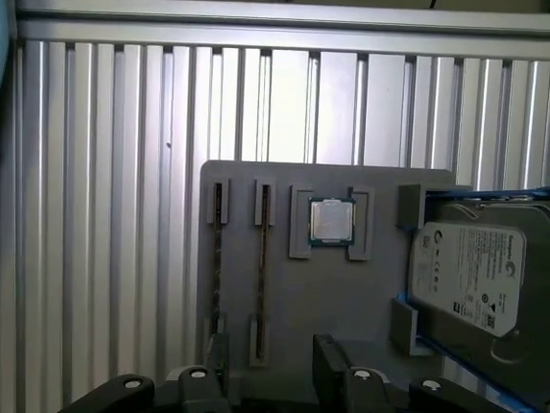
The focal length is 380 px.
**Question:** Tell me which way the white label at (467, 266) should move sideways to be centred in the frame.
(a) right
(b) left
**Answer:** (b) left

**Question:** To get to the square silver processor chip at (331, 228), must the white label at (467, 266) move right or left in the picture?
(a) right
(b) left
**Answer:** (b) left

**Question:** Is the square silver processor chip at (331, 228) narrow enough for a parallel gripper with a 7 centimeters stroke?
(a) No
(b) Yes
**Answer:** (b) Yes

